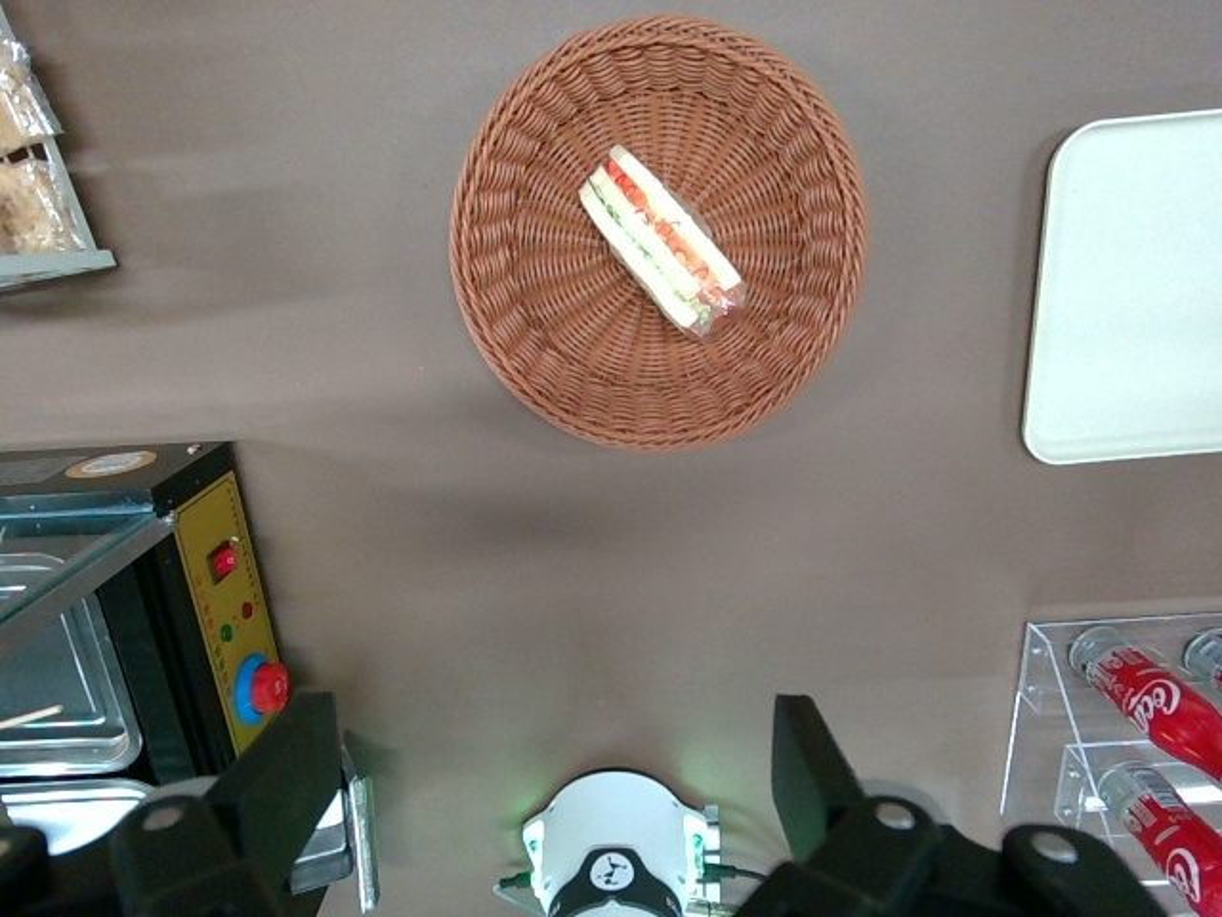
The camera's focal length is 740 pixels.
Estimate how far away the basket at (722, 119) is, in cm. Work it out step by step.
Actual size ≈ 28.8 cm
Opposite edges: (451, 234), (865, 234)
Size in the image = 865 − 451 = 414 px
Depth = focal length × actual size / size in the image = 740 × 28.8 / 414 = 51.5 cm
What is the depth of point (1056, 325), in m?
0.590
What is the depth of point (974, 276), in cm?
57.9
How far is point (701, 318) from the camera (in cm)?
45.9
